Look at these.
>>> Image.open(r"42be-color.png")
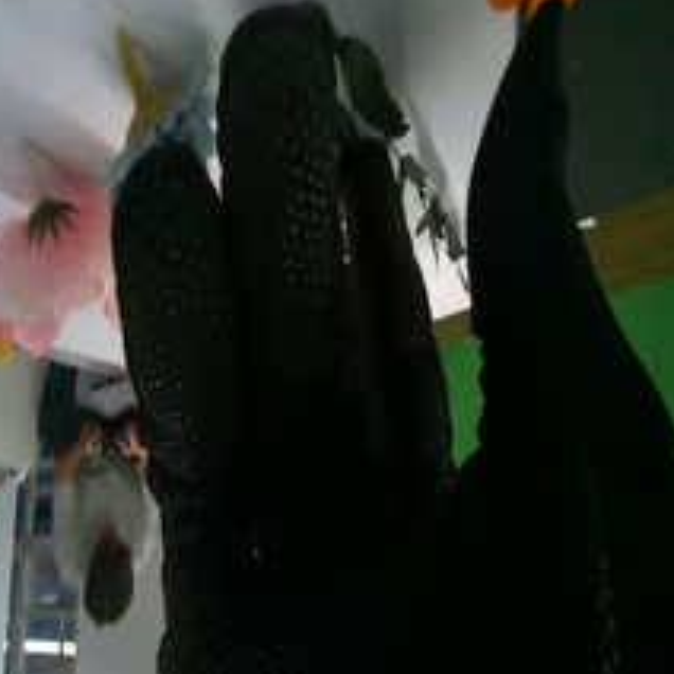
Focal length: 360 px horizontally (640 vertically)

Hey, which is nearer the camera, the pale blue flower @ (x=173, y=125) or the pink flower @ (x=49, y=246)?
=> the pale blue flower
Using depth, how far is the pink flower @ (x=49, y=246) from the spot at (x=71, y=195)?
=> ~1.5 cm
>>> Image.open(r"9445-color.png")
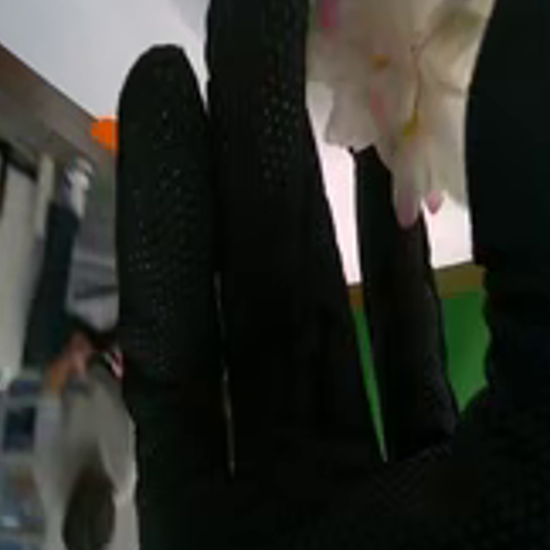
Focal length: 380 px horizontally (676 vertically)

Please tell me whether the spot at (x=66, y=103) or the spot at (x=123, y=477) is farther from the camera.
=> the spot at (x=123, y=477)
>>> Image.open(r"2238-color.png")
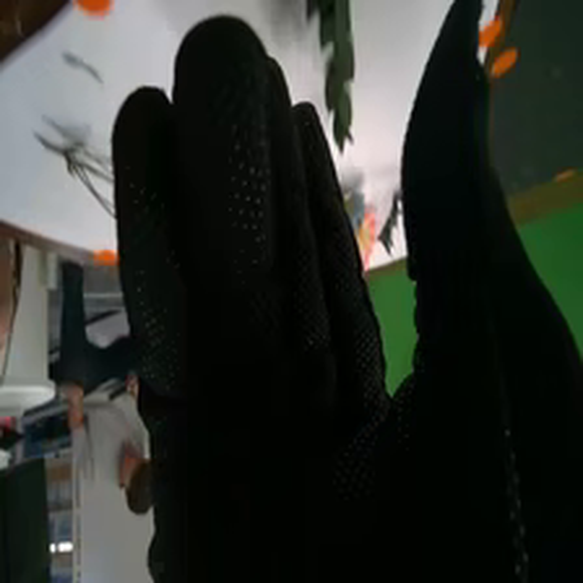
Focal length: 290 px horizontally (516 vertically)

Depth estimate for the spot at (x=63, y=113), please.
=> ~14.5 cm
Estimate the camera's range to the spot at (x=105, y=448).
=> ~185.7 cm
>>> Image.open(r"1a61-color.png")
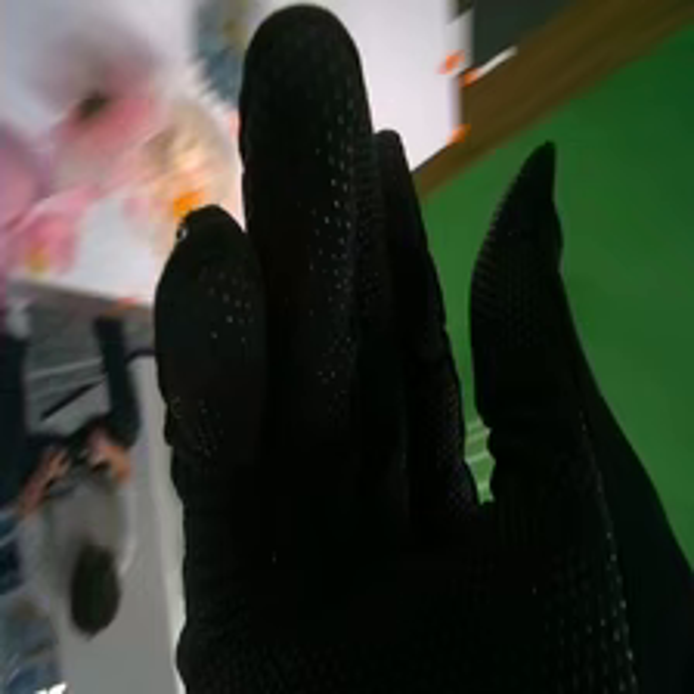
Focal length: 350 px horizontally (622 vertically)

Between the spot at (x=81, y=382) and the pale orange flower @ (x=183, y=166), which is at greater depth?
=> the spot at (x=81, y=382)
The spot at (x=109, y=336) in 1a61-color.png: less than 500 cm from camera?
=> yes
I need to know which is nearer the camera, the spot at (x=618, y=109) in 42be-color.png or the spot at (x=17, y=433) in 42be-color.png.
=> the spot at (x=618, y=109) in 42be-color.png
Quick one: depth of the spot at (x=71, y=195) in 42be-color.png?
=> ~13.6 cm
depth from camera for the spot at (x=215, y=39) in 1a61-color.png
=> ~16.7 cm
